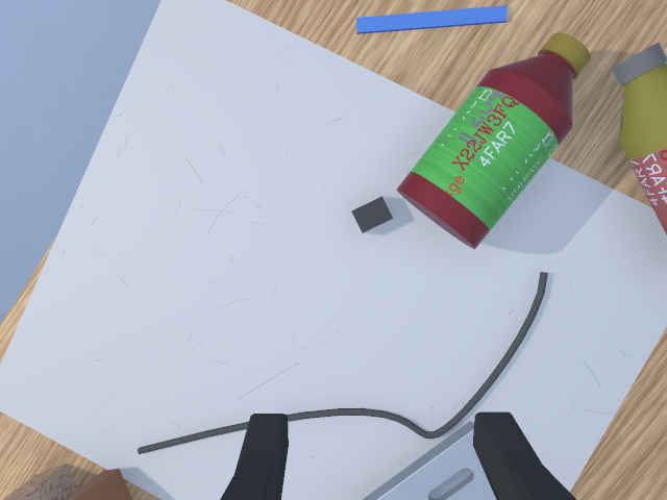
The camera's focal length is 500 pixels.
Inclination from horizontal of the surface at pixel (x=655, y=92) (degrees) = 38 degrees
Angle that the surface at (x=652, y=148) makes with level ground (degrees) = 56 degrees
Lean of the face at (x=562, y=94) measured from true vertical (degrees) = 47 degrees
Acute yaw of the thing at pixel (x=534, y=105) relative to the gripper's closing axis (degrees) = 52 degrees
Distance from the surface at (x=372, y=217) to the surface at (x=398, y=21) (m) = 0.144 m
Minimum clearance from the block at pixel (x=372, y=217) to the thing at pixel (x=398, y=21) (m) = 0.121 m
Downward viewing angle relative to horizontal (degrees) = 84 degrees
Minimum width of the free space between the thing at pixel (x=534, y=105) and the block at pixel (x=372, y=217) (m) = 0.013 m
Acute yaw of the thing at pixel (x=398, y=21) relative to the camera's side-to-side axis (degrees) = 3 degrees
